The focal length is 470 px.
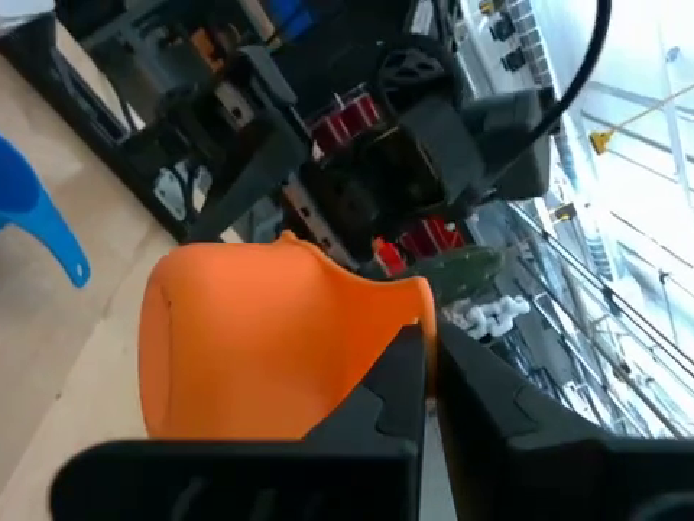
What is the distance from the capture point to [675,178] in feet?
12.437

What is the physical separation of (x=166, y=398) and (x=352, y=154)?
15.8 cm

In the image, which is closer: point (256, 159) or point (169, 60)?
point (256, 159)

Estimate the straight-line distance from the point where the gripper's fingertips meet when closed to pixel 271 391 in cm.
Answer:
4.9

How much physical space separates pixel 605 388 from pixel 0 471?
5609mm

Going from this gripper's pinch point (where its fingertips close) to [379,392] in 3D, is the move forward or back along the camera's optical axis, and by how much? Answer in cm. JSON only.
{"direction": "back", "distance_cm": 3.7}

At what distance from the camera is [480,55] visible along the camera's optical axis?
411.6cm

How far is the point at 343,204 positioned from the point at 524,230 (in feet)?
17.684

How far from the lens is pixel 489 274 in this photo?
1.852 feet

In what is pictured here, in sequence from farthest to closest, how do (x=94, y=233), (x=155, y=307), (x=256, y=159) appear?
1. (x=94, y=233)
2. (x=256, y=159)
3. (x=155, y=307)

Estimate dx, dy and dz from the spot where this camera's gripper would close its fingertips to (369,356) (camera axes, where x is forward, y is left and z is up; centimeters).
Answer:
(2.2, 1.1, -0.8)

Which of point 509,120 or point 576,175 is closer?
point 509,120

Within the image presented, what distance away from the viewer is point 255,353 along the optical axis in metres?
0.133

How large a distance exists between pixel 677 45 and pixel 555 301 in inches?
107.55

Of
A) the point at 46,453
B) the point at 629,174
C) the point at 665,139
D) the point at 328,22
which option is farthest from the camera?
the point at 629,174

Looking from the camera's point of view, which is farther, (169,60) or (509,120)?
(169,60)

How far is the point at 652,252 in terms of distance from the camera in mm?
4349

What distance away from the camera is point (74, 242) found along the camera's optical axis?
0.363m

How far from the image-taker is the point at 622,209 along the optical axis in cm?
451.0

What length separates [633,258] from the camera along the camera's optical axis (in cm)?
457.0

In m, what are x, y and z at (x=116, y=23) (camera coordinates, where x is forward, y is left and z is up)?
(2.418, 1.157, 1.190)

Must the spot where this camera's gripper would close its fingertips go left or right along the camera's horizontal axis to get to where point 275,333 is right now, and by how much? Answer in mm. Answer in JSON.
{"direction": "left", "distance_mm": 38}

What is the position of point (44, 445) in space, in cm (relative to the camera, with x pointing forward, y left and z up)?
(30.3, 19.0, -11.6)

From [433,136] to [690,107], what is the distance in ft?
13.878

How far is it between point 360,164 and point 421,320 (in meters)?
0.151

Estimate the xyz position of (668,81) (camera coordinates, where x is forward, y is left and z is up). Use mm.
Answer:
(3437, -2491, 1384)

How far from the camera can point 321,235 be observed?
0.254 meters
